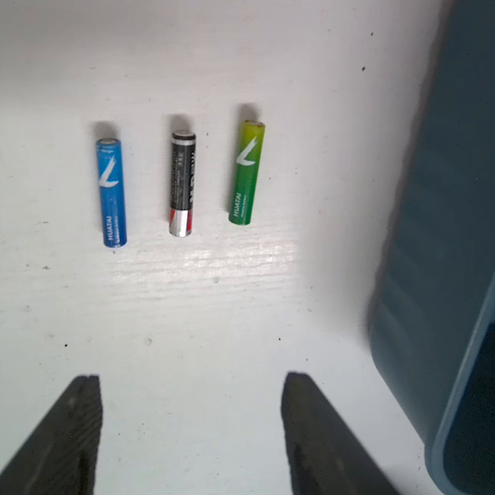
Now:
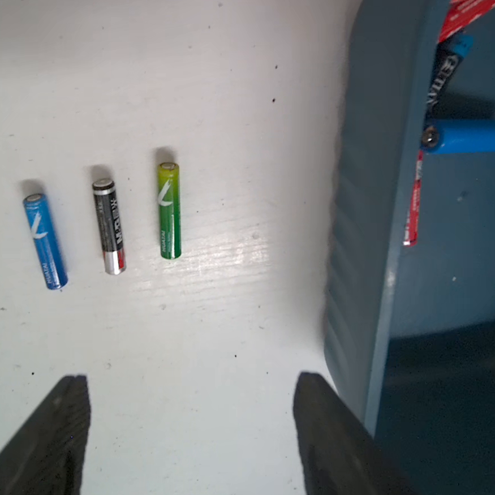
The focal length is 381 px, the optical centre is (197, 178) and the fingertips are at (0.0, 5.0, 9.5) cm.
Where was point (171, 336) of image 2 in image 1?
[219, 313]
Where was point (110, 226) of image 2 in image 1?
[186, 181]
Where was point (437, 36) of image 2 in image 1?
out of view
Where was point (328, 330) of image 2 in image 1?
[381, 316]
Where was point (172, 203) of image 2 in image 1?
[253, 164]
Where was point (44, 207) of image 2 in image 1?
[118, 153]
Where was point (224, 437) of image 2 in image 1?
[253, 427]
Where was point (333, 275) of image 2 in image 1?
[397, 258]
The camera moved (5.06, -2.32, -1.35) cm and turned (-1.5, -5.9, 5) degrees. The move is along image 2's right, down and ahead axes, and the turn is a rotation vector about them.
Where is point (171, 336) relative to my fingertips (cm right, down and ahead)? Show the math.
In image 1: (219, 313)
Lens distortion: small
Without the rotation = (219, 313) rotated by (1.5, 5.9, -5) degrees = (270, 299)
Parallax in x = 270 − 171 = 99 px
Pixels from centre = 270 − 197 = 73 px
Depth = (focal length × move right − pixels from centre × move ahead) / parallax = (381 × 5.06 − 73 × (-1.35)) / 99 = (1927.86 − (-98.55)) / 99 = 2026.41 / 99 = 20.5 cm
Right of the camera ≈ -1.4 cm
Down from the camera ≈ 8.0 cm
From the fingertips = (right, down, depth) − fingertips = (-1.4, 8.0, 20.5) − (0.0, 5.0, 9.5) = (-1.4, 3.0, 11.0) cm
If I closed now, would that point be between the fingertips? no
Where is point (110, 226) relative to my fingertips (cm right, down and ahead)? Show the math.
In image 1: (186, 181)
Lens distortion: small
Without the rotation = (186, 181) rotated by (1.5, 5.9, -5) degrees = (225, 170)
Parallax in x = 225 − 110 = 115 px
Pixels from centre = 225 − 197 = 28 px
Depth = (focal length × move right − pixels from centre × move ahead) / parallax = (381 × 5.06 − 28 × (-1.35)) / 115 = (1927.86 − (-37.8)) / 115 = 1965.66 / 115 = 17.1 cm
Right of the camera ≈ -3.9 cm
Down from the camera ≈ 2.0 cm
From the fingertips = (right, down, depth) − fingertips = (-3.9, 2.0, 17.1) − (0.0, 5.0, 9.5) = (-3.9, -3.0, 7.6) cm
If I closed now, would that point be between the fingertips? no
